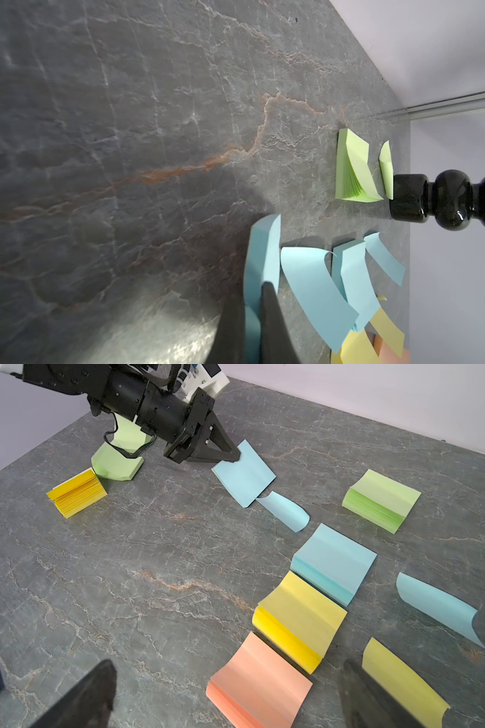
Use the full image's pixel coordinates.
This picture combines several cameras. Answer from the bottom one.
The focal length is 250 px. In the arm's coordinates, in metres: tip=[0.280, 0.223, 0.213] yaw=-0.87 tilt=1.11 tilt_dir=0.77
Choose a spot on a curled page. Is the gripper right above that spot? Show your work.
Curled page: at (285, 510)
Going straight down, the gripper lands at: (248, 711)
Error right in the image ≈ 0.063 m
Error up in the image ≈ 0.235 m
Image right, in the arm's axes = (cos(yaw), sin(yaw)) = (cos(-0.87), sin(-0.87)) = (0.645, -0.764)
Image up, in the arm's axes = (-sin(yaw), cos(yaw)) = (0.764, 0.645)
Move = error right × image right + error up × image up = 0.063 × (0.645, -0.764) + 0.235 × (0.764, 0.645) = (0.220, 0.103) m
New position = tip + move = (0.280, 0.223) + (0.220, 0.103) = (0.500, 0.326) m
Length of the move = √(0.220² + 0.103²) = 0.243 m
Lined up (within 0.02 m)? 0.243 ≥ 0.02, so no
